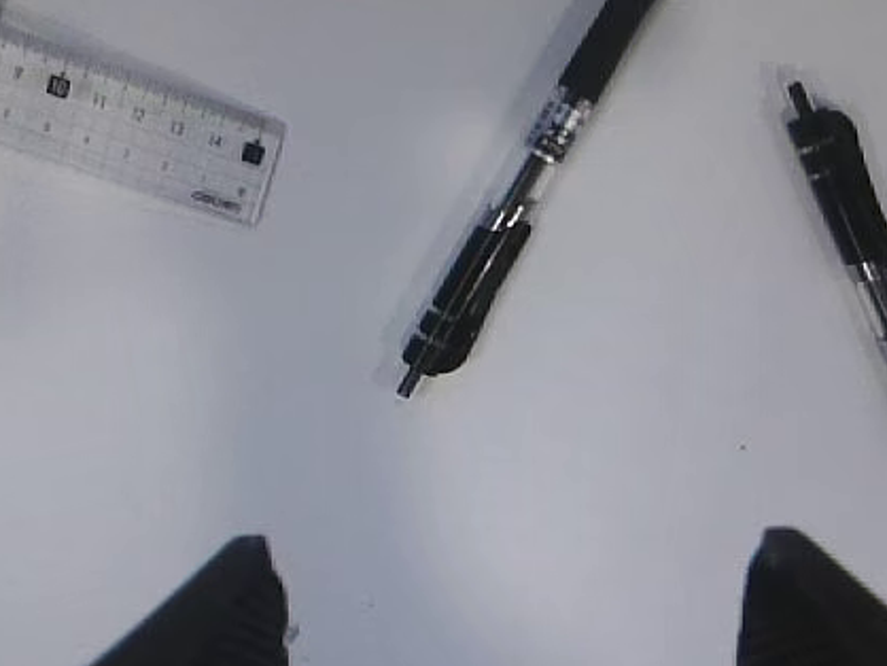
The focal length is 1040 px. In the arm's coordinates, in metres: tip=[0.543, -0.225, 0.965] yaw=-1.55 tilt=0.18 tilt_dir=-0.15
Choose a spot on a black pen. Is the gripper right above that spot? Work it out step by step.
Black pen: at (822, 130)
Spot straight below the gripper: (476, 289)
Offset right in the image ≈ 0.092 m
Offset up in the image ≈ 0.041 m
Image right, in the arm's axes = (cos(yaw), sin(yaw)) = (cos(-1.55), sin(-1.55)) = (0.021, -1.000)
Image up, in the arm's axes = (-sin(yaw), cos(yaw)) = (1.000, 0.021)
Move = offset right · image right + offset up · image up = 0.092 · (0.021, -1.000) + 0.041 · (1.000, 0.021) = (0.043, -0.091) m
Target = tip + move = (0.543, -0.225) + (0.043, -0.091) = (0.586, -0.316) m
Length of the move = √(0.043² + (-0.091)²) = 0.101 m
Lined up (within 0.02 m)? 0.101 ≥ 0.02, so no
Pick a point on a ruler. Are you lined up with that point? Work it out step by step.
Ruler: at (81, 107)
Spot straight below the gripper: (476, 289)
Offset right in the image ≈ -0.102 m
Offset up in the image ≈ 0.047 m
Image right, in the arm's axes = (cos(yaw), sin(yaw)) = (cos(-1.55), sin(-1.55)) = (0.021, -1.000)
Image up, in the arm's axes = (-sin(yaw), cos(yaw)) = (1.000, 0.021)
Move = offset right · image right + offset up · image up = -0.102 · (0.021, -1.000) + 0.047 · (1.000, 0.021) = (0.045, 0.103) m
Target = tip + move = (0.543, -0.225) + (0.045, 0.103) = (0.588, -0.122) m
Length of the move = √(0.045² + 0.103²) = 0.112 m
Lined up (within 0.02 m)? 0.112 ≥ 0.02, so no
